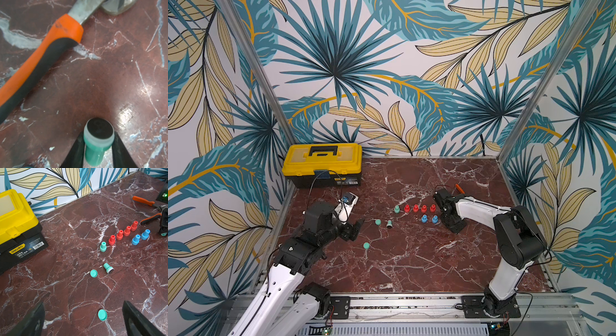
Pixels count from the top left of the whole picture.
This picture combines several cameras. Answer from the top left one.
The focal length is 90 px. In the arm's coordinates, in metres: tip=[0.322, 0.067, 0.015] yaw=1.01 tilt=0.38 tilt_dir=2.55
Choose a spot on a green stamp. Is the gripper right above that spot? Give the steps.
Green stamp: pixel (97, 139)
Going straight down, the gripper lands at: (98, 136)
Offset right in the image ≈ -0.001 m
Offset up in the image ≈ 0.011 m (measured in the arm's xy plane; from this camera angle, the point appears below the landing spot)
Image right, in the arm's axes = (cos(yaw), sin(yaw)) = (cos(1.01), sin(1.01)) = (0.532, 0.847)
Image up, in the arm's axes = (-sin(yaw), cos(yaw)) = (-0.847, 0.532)
Move = offset right × image right + offset up × image up = -0.001 × (0.532, 0.847) + 0.011 × (-0.847, 0.532) = (-0.010, 0.005) m
Goal = tip + move = (0.322, 0.067) + (-0.010, 0.005) = (0.312, 0.072) m
Length of the move = √((-0.010)² + 0.005²) = 0.011 m
Lined up (within 0.02 m)? 0.011 < 0.02, so yes
